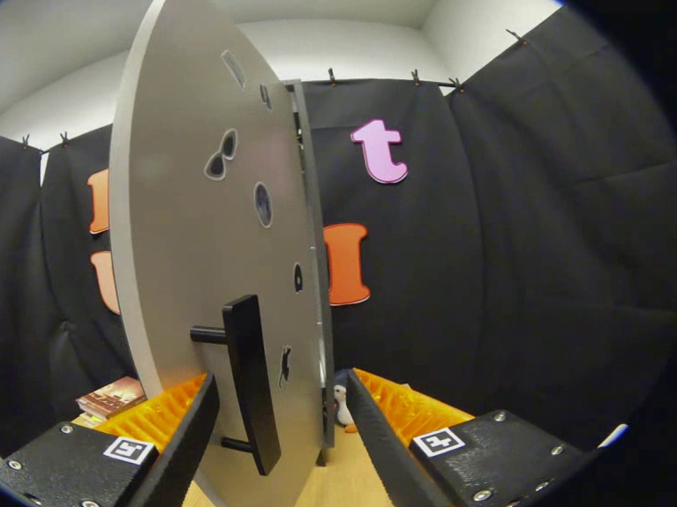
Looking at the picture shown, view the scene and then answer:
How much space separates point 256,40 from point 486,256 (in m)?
1.58

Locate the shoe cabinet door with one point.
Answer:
(188, 219)

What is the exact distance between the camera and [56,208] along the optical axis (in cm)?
77.1

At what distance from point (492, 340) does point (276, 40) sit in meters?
1.84

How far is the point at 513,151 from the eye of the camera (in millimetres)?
794

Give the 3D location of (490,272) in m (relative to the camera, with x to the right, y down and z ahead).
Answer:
(0.562, 0.073, 0.956)

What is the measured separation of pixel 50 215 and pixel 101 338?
2.163 ft

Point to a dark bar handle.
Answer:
[250,382]

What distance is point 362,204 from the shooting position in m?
0.94

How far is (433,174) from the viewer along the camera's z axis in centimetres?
94.8

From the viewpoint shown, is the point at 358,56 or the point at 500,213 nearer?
the point at 500,213

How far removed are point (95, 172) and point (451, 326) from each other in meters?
1.52

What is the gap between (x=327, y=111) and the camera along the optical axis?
0.93 metres

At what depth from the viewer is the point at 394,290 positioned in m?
0.94

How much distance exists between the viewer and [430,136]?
95.2cm

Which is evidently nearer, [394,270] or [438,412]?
[438,412]

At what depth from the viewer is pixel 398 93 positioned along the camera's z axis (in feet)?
3.12

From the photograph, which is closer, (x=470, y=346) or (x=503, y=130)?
(x=503, y=130)

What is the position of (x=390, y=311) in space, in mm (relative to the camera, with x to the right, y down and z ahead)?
(178, 218, 937)

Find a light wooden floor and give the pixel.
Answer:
(338, 492)
